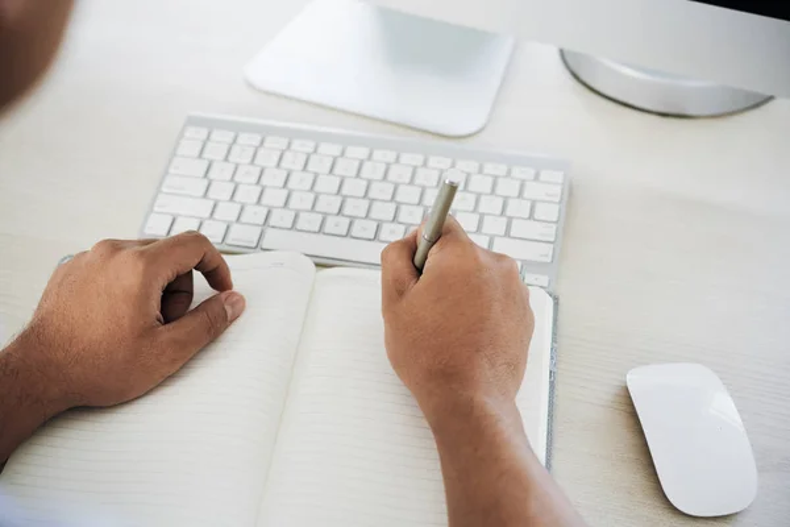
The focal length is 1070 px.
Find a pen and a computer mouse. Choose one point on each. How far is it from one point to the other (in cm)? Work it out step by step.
Pen: at (435, 221), depth: about 63.2 cm
Computer mouse: at (694, 438), depth: about 62.3 cm
Gap across the image: about 19.6 cm
Depth gap = 63.2 - 62.3 = 0.9 cm
Total distance = sqrt(gap across the image^2 + depth gap^2) = sqrt(19.6^2 + 0.9^2) = 19.6 cm
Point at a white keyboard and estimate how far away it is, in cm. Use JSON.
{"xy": [352, 194], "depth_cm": 73.9}
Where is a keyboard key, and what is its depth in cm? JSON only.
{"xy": [324, 245], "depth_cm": 71.4}
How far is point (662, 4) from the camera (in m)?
0.673
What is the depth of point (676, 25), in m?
0.680
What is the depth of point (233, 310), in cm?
66.8
